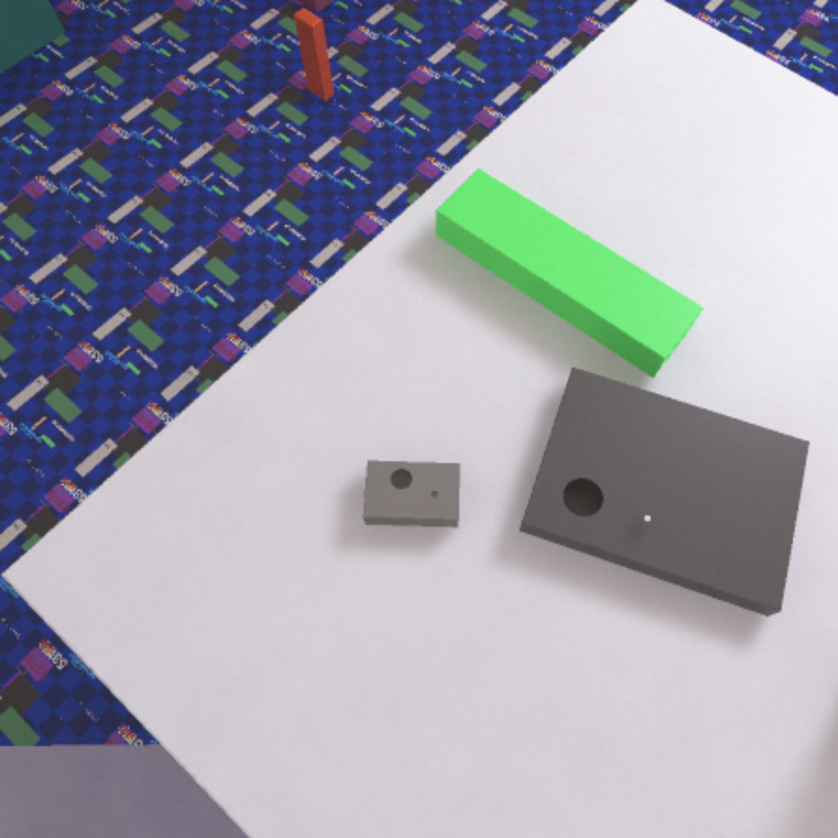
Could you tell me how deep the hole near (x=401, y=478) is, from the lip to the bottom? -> 0.9 cm
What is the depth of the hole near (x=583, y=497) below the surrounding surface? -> 1.9 cm
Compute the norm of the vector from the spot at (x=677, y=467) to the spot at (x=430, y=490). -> 18.0 cm
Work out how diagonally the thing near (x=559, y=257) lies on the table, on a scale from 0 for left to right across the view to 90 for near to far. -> 39 degrees
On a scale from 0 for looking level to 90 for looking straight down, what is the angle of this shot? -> 66 degrees
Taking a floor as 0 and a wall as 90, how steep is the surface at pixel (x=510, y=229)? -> 0 degrees
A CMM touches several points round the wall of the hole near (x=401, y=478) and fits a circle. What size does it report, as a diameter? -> 1.6 cm
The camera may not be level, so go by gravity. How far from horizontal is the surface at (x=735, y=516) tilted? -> 0 degrees
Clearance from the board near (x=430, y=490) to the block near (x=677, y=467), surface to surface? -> 4.4 cm
